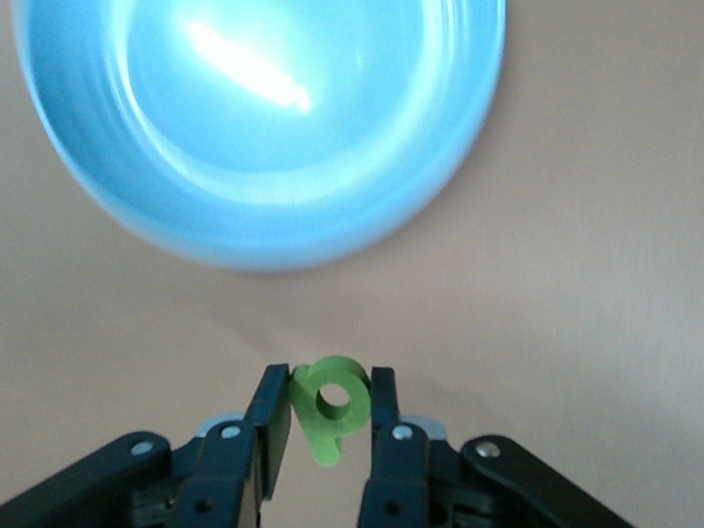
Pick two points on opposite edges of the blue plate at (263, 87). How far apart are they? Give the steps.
Real size ≈ 18.9 cm
Opposite edges: (31, 93), (492, 93)
Apparent size = 492 - 31 = 461 px
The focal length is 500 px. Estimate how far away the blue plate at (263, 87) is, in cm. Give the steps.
Depth = focal length × real size / apparent size = 500 × 18.9 / 461 = 20.5 cm
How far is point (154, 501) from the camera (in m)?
0.105
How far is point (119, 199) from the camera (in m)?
0.211
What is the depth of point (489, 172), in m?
0.220
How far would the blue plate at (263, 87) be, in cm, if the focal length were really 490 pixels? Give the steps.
Depth = focal length × real size / apparent size = 490 × 18.9 / 461 = 20.1 cm
